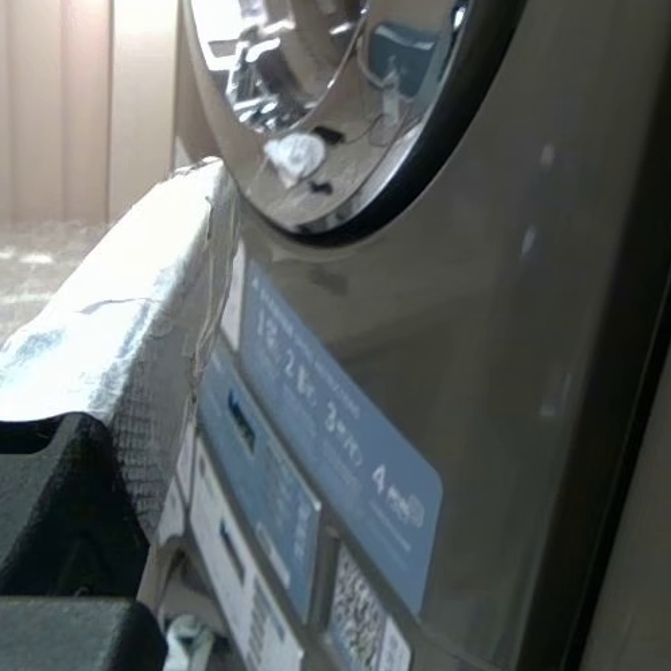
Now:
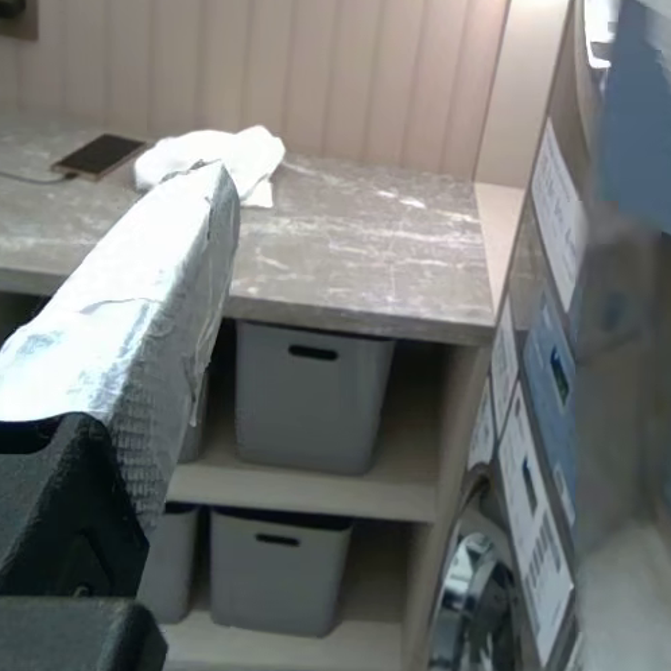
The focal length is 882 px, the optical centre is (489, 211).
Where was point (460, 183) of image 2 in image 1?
[92, 227]
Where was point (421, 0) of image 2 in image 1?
[1, 24]
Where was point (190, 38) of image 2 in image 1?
out of view
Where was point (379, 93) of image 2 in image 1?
out of view
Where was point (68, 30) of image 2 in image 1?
out of view
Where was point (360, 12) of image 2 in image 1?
out of view
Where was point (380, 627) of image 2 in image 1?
out of view
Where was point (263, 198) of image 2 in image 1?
out of view
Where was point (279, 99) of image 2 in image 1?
out of view
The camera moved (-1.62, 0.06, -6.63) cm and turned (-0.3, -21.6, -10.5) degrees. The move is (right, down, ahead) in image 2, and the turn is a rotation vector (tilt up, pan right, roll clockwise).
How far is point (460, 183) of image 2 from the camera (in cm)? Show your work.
Match in image 1: (92, 227)
Lens distortion: small
Corrected for the turn = (92, 227) rotated by (0.3, 21.6, 10.5) degrees = (450, 184)
Parallax in x = 450 - 460 = -10 px
Pixels from centre = 450 - 489 = -39 px
Depth = (focal length * move right - pixels from centre * move ahead) / parallax = (882 * (-1.62) - (-39) * (-6.63)) / (-10) = (-1428.84 - 258.57) / (-10) = -1687.41 / (-10) = 168.7 cm
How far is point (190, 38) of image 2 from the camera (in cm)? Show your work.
Match in image 1: out of view, so can't triangulate
Depth ≈ 152.6 cm
